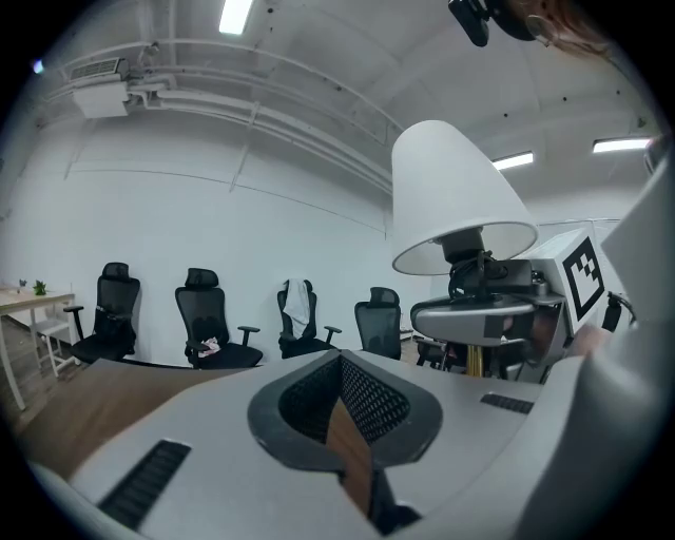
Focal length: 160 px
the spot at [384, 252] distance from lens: 2.75 metres
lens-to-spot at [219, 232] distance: 1.43 metres
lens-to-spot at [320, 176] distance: 2.11 metres
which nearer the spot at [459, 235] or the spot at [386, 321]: the spot at [459, 235]
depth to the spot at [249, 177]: 1.59 metres
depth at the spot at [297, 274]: 1.88 metres
